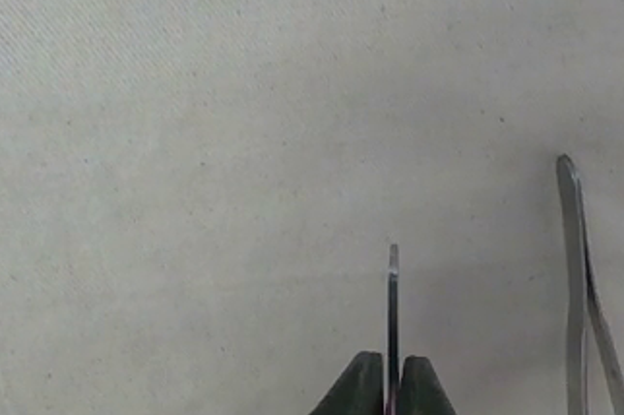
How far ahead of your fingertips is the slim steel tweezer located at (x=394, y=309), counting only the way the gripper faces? Approximately 1.5 cm.
